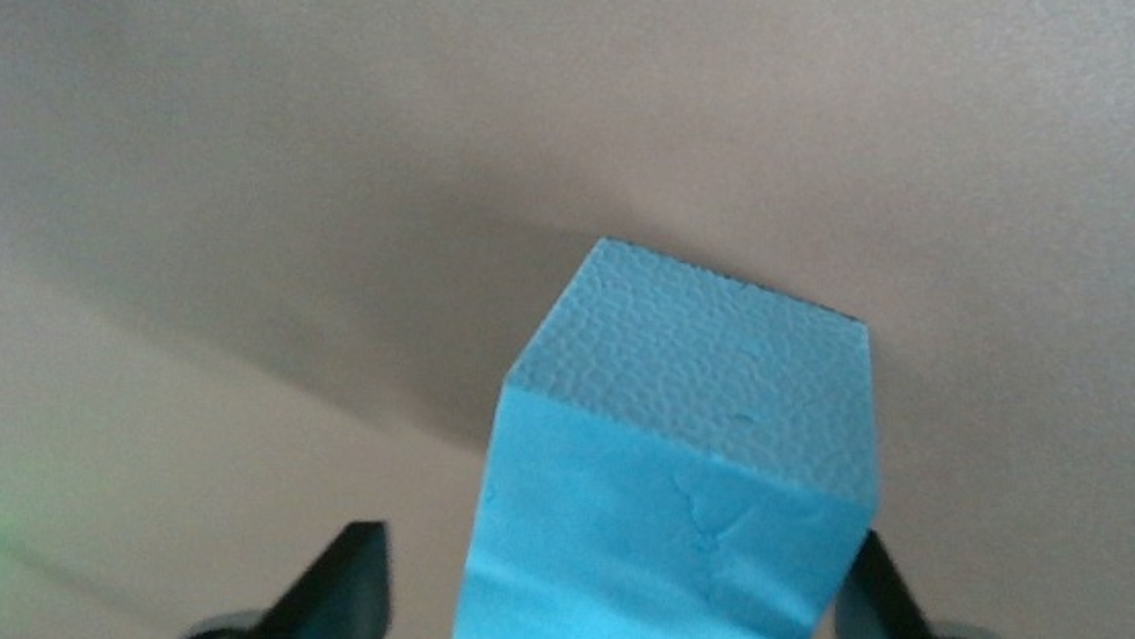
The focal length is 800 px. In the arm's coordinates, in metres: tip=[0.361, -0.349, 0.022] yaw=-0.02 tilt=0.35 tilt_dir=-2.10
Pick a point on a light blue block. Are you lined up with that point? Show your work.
Light blue block: at (678, 504)
Going straight down, the gripper lands at: (613, 572)
Gap right in the picture ≈ 0.019 m
Gap up in the picture ≈ 0.041 m
Picture right, in the arm's axes = (cos(yaw), sin(yaw)) = (cos(-0.02), sin(-0.02)) = (1.000, -0.020)
Picture up, in the arm's axes = (-sin(yaw), cos(yaw)) = (0.020, 1.000)
Move = gap right × picture right + gap up × picture up = 0.019 × (1.000, -0.020) + 0.041 × (0.020, 1.000) = (0.020, 0.041) m
Target = tip + move = (0.361, -0.349) + (0.020, 0.041) = (0.381, -0.308) m
Length of the move = √(0.020² + 0.041²) = 0.046 m
Lined up (within 0.02 m)? 0.046 ≥ 0.02, so no
